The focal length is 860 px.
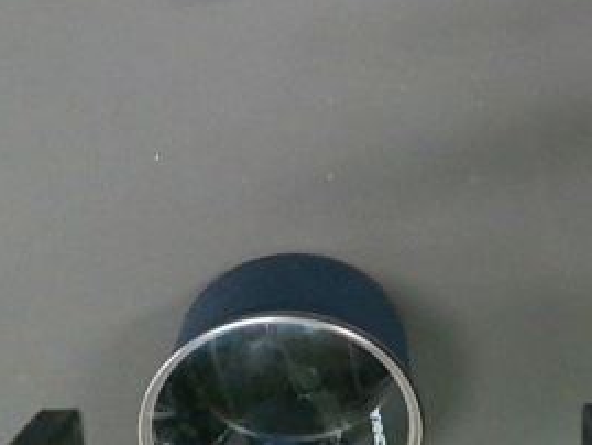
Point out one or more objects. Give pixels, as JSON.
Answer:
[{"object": "glass lid", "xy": [276, 404]}]

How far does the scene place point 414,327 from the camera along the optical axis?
1.950ft

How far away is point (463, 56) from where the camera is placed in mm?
508

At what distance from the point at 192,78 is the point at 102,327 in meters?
0.191

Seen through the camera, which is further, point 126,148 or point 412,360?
point 412,360

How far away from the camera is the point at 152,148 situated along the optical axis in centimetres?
54.7

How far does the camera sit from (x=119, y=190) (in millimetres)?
562

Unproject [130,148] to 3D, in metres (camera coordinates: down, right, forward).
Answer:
(-0.047, -0.102, 0.548)

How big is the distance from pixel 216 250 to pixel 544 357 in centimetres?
24.2

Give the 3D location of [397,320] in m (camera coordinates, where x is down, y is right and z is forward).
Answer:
(0.065, 0.069, 0.576)

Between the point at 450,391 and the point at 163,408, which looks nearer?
the point at 163,408

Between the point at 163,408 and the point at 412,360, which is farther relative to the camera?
the point at 412,360

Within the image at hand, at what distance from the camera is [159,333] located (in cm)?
60.8

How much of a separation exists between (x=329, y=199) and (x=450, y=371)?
0.158m

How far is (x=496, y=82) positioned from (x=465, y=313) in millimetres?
166

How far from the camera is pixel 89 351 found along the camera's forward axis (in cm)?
61.7

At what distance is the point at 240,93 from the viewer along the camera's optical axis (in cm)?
52.8

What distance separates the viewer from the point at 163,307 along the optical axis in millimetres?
598
